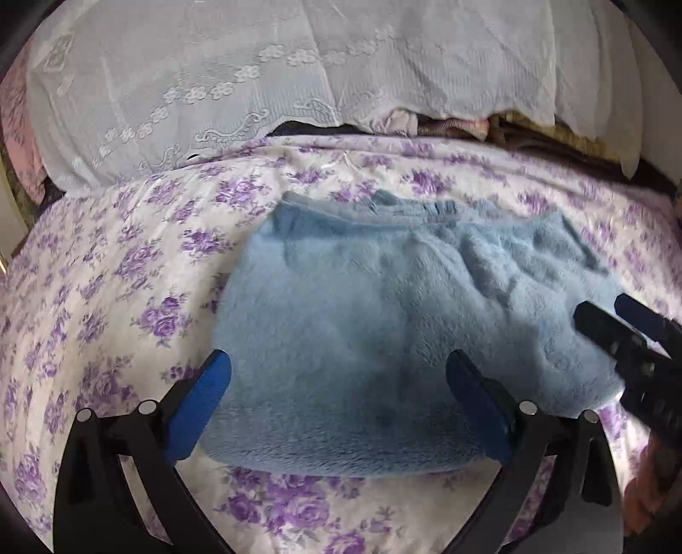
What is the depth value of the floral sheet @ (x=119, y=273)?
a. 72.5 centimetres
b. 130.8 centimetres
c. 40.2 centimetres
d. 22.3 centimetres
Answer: d
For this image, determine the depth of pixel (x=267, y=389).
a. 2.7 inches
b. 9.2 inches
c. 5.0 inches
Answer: c
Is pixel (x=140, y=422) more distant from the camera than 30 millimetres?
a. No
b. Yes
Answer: b
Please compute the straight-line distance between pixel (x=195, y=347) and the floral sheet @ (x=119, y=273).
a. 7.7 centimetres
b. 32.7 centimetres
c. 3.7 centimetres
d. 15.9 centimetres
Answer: d
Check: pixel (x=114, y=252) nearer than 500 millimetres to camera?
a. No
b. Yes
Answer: b
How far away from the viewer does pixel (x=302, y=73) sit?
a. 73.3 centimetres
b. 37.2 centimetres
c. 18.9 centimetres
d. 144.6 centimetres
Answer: b
